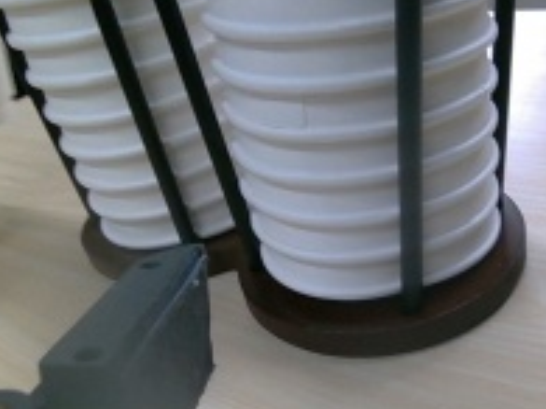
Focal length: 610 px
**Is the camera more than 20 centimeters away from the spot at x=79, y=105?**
yes

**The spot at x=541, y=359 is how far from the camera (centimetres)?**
16.9 centimeters

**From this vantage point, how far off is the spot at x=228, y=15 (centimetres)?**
16.9 centimeters

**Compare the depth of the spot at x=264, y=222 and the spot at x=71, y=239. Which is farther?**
the spot at x=71, y=239

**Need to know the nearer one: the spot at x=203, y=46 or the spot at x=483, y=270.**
the spot at x=483, y=270

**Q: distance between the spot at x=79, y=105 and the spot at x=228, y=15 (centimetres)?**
8.9 centimeters

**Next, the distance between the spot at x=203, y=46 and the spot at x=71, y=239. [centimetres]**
13.6 centimeters

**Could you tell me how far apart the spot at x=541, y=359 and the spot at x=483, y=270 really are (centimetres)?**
3.6 centimeters

